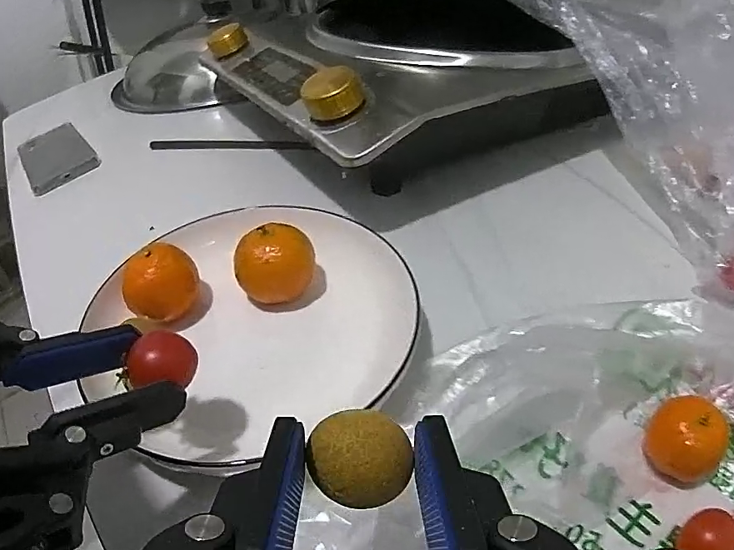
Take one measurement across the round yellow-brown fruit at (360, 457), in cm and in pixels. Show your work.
Physical size ≈ 2.4 cm
Edges: (360, 408), (360, 509)
Size in pixels = 509 - 408 = 101 px
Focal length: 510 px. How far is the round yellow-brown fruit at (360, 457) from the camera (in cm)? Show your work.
Distance from the camera = focal length × physical size / size in pixels = 510 × 2.4 / 101 = 12.1 cm
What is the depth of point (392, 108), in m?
0.310
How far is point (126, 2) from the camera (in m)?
1.003
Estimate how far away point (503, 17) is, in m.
0.402
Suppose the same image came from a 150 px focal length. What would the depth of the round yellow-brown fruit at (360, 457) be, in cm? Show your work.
Distance from the camera = focal length × physical size / size in pixels = 150 × 2.4 / 101 = 3.6 cm
